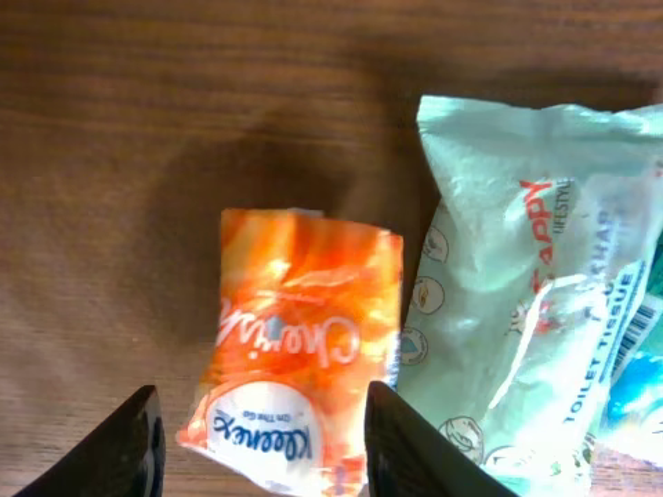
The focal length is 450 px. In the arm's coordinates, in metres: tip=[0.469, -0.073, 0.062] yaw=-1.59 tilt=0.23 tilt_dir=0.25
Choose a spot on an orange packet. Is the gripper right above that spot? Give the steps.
Orange packet: at (310, 316)
Going straight down, the gripper lands at: (266, 380)
Offset right in the image ≈ 0.010 m
Offset up in the image ≈ 0.014 m
Image right, in the arm's axes = (cos(yaw), sin(yaw)) = (cos(-1.59), sin(-1.59)) = (-0.019, -1.000)
Image up, in the arm's axes = (-sin(yaw), cos(yaw)) = (1.000, -0.019)
Move = offset right × image right + offset up × image up = 0.010 × (-0.019, -1.000) + 0.014 × (1.000, -0.019) = (0.014, -0.010) m
Goal = tip + move = (0.469, -0.073) + (0.014, -0.010) = (0.483, -0.083) m
Length of the move = √(0.014² + (-0.010)²) = 0.017 m
Lined up (within 0.02 m)? 0.017 < 0.02, so yes
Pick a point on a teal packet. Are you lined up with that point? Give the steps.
Teal packet: at (561, 177)
Going straight down, the gripper lands at: (266, 380)
Offset right in the image ≈ 0.071 m
Offset up in the image ≈ 0.048 m
Image right, in the arm's axes = (cos(yaw), sin(yaw)) = (cos(-1.59), sin(-1.59)) = (-0.019, -1.000)
Image up, in the arm's axes = (-sin(yaw), cos(yaw)) = (1.000, -0.019)
Move = offset right × image right + offset up × image up = 0.071 × (-0.019, -1.000) + 0.048 × (1.000, -0.019) = (0.047, -0.072) m
Goal = tip + move = (0.469, -0.073) + (0.047, -0.072) = (0.516, -0.145) m
Length of the move = √(0.047² + (-0.072)²) = 0.086 m
Lined up (within 0.02 m)? 0.086 ≥ 0.02, so no
